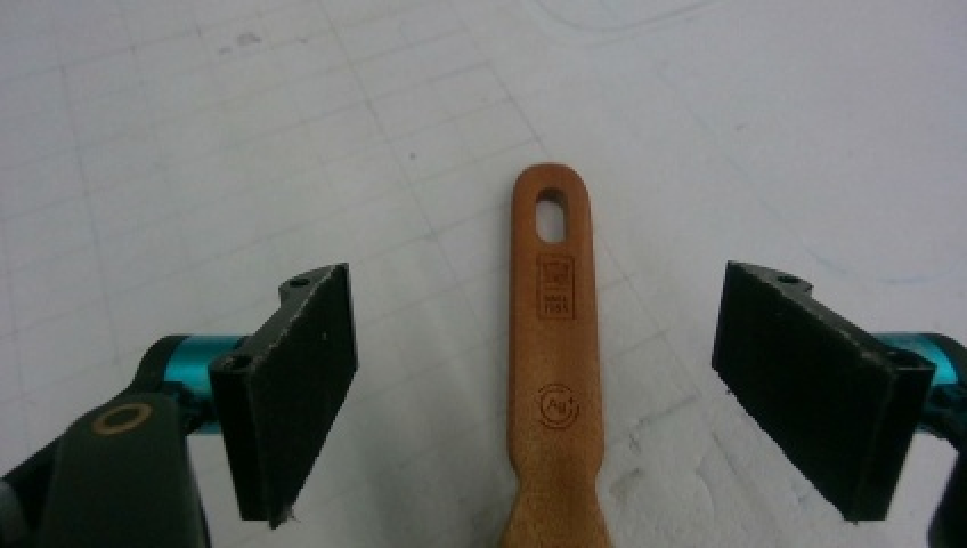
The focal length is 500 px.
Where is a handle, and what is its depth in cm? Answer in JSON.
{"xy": [553, 352], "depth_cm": 13.3}
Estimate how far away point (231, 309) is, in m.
0.143
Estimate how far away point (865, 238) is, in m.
0.163
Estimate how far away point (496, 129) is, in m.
0.174
